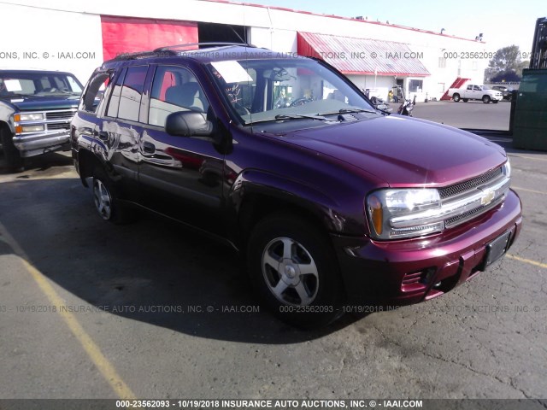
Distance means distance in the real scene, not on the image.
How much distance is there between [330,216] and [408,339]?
1114 millimetres

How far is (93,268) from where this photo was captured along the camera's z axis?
169 inches

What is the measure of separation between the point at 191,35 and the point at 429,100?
3009 centimetres

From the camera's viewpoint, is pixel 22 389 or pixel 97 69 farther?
pixel 97 69

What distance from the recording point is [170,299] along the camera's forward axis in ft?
12.0

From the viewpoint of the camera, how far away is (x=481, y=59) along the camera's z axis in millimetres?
52312

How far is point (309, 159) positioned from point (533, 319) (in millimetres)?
2037

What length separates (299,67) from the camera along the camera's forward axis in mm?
4141

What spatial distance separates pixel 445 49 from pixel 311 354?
50.3 metres

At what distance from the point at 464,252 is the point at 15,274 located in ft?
12.9

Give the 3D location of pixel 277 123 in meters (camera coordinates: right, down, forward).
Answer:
(0.03, -0.62, 3.41)

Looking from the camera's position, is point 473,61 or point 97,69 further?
point 473,61

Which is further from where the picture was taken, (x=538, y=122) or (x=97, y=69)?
(x=538, y=122)

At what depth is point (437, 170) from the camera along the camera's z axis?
272 centimetres

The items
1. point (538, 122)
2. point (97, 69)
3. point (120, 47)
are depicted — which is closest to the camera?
point (97, 69)

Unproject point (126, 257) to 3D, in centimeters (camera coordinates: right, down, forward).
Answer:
(-149, 53, 453)

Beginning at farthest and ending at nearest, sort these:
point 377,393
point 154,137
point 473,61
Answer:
point 473,61 → point 154,137 → point 377,393

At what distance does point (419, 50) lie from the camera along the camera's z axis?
42.8 metres

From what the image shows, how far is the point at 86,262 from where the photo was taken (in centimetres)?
444

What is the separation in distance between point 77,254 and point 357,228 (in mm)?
3286

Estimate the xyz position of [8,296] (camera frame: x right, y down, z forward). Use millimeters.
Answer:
(-2258, 784, 3807)

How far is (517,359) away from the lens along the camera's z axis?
110 inches

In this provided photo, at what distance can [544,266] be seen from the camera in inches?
160
